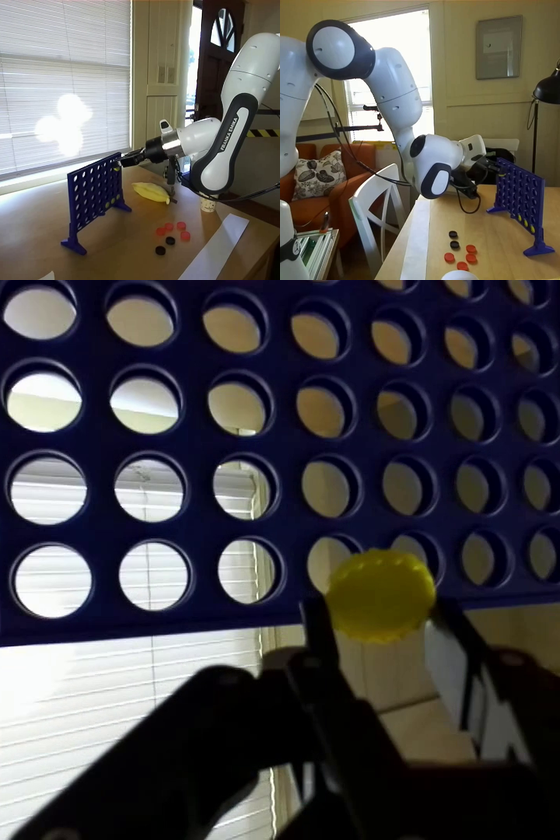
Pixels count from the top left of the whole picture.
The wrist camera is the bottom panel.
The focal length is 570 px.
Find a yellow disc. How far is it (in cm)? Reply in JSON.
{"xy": [382, 596], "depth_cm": 16.4}
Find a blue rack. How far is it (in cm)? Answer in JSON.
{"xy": [285, 445], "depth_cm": 22.3}
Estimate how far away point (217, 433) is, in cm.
21.5
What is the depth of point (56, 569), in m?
0.673
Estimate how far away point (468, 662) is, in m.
0.133
